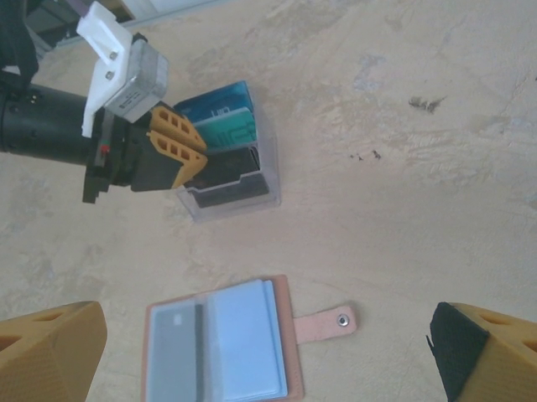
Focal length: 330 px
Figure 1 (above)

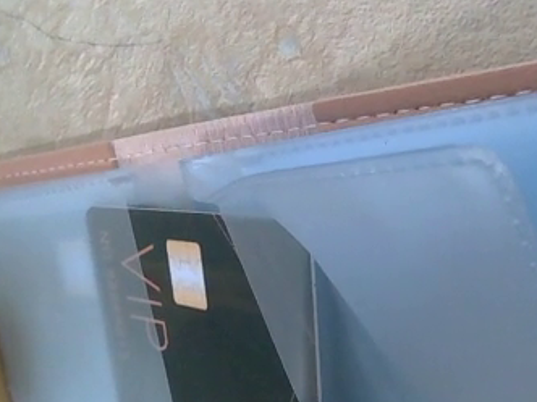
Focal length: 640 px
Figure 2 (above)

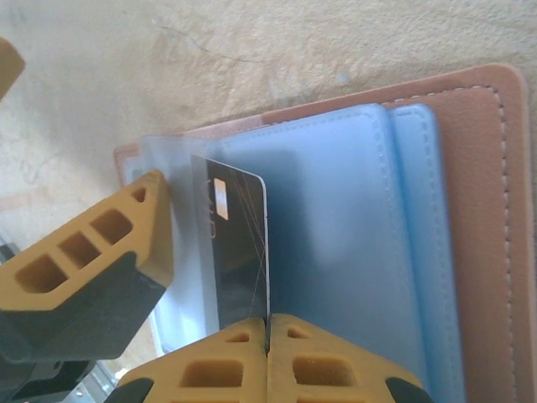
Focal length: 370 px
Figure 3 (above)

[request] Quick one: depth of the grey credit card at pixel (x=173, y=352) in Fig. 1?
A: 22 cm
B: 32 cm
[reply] B
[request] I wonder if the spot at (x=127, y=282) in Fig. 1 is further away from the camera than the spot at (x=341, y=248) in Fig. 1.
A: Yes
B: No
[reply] A
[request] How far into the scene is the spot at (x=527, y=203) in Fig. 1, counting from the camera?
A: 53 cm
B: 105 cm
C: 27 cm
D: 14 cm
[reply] C
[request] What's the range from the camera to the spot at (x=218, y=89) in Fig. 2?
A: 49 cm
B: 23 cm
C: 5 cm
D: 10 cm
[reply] D
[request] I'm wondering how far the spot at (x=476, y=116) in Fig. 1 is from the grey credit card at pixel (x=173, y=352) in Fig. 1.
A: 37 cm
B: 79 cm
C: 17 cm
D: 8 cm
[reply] A
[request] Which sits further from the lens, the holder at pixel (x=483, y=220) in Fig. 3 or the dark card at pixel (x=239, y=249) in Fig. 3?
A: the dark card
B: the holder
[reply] A
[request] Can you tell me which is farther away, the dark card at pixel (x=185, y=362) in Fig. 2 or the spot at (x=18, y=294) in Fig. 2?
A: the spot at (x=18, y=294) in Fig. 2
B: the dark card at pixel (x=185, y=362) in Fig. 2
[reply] A
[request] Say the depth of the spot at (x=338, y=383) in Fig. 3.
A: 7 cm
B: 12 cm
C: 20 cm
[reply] A
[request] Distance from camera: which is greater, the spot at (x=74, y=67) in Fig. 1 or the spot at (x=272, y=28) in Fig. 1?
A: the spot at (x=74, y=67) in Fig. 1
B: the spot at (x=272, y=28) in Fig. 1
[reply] A
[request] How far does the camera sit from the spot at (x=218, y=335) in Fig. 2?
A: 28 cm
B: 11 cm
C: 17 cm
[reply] B
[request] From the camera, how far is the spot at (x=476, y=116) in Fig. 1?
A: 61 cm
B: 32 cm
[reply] B
